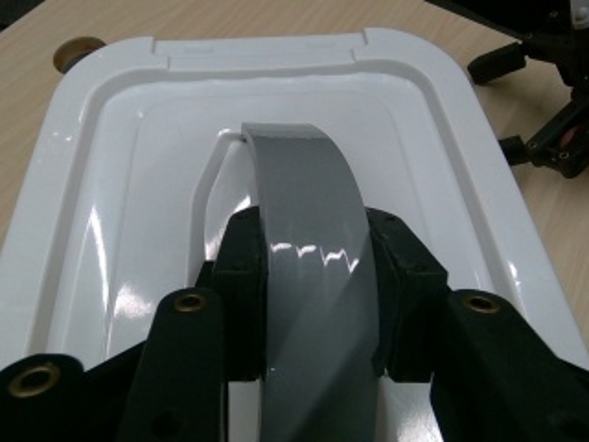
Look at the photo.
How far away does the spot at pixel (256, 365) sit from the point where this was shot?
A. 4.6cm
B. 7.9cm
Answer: B
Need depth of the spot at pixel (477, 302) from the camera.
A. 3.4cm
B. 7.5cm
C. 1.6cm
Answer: B
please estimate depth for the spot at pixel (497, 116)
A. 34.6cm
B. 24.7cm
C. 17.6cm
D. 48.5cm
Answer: A
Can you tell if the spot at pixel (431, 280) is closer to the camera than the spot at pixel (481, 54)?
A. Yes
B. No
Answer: A
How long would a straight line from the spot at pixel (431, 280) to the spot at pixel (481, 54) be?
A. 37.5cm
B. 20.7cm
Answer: A
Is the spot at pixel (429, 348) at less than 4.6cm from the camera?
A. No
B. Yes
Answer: A
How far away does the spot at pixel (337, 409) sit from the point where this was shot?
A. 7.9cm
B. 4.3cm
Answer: A
